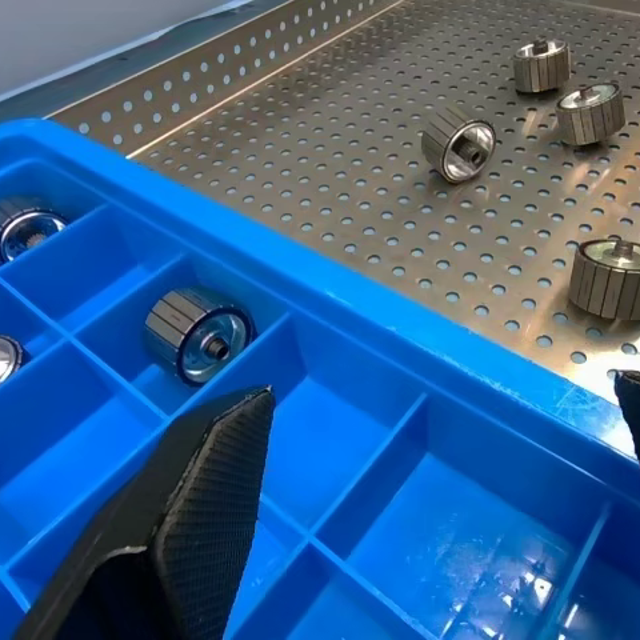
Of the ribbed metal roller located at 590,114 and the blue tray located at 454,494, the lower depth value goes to the blue tray.
